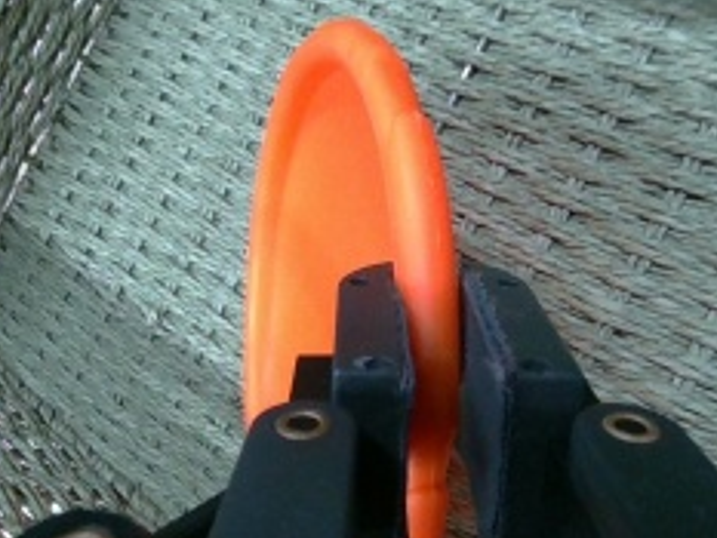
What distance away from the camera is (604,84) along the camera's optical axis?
0.198 m

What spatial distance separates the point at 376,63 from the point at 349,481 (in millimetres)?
81

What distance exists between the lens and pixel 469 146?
21.5cm

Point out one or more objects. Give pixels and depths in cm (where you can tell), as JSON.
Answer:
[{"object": "basket", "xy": [706, 176], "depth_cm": 18.1}, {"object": "plate", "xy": [330, 207]}]

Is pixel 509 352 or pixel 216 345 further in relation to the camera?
pixel 216 345

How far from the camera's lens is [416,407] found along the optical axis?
9.0cm

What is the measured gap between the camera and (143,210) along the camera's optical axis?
0.917 ft

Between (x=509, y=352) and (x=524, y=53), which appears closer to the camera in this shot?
(x=509, y=352)

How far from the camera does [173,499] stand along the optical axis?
0.241 metres

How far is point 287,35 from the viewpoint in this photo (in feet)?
0.857

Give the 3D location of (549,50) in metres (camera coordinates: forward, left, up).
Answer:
(0.209, -0.060, 0.068)

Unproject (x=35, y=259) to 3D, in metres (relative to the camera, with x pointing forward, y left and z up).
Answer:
(0.303, 0.147, 0.004)

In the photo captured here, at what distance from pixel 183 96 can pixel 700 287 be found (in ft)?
0.689

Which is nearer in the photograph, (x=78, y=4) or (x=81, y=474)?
(x=81, y=474)

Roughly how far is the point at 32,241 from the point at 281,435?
0.916 ft

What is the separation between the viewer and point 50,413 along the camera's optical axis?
0.908 feet

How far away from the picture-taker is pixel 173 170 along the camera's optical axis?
0.275 metres

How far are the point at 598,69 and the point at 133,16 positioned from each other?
8.38 inches
